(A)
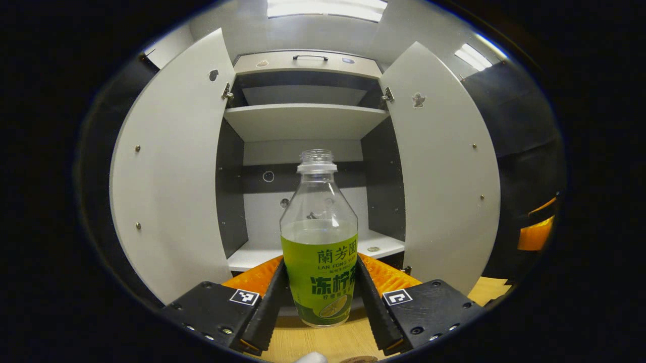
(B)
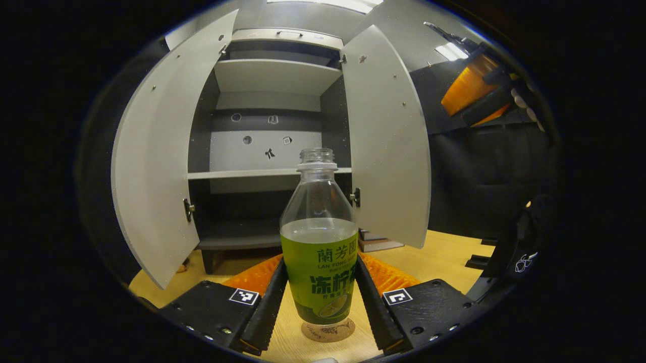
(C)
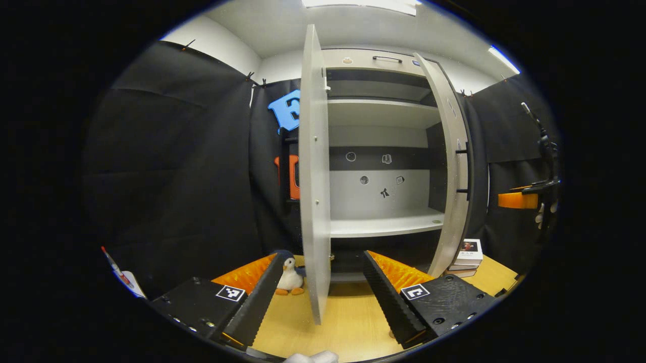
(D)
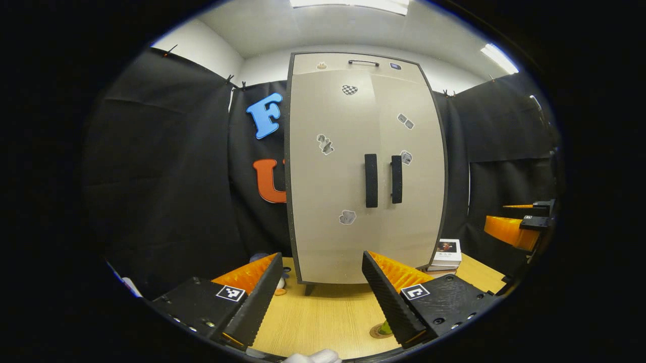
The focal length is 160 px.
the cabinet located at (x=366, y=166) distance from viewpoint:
39.8 centimeters
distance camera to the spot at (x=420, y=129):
39.9 centimeters
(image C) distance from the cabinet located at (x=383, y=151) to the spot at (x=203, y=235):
95.9 centimeters
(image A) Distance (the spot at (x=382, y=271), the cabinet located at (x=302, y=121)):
46.2 centimeters
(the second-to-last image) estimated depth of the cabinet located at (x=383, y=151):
64.4 centimeters
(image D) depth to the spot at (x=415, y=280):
7.6 centimeters
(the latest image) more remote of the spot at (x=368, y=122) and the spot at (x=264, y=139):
The spot at (x=264, y=139)
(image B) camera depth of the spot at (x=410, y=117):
26.3 centimeters
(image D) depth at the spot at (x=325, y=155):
40.8 centimeters
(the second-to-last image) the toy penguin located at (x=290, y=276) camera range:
51.5 centimeters
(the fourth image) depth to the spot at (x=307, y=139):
40.7 centimeters
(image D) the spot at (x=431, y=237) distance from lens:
43.6 centimeters
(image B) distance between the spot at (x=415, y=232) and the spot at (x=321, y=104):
68.2 centimeters
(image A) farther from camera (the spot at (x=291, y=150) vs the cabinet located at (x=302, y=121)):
The spot at (x=291, y=150)
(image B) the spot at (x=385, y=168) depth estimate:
35.2 centimeters
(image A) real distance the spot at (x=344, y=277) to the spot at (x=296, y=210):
7.0 centimeters
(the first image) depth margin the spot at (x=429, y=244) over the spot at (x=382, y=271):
18.1 centimeters
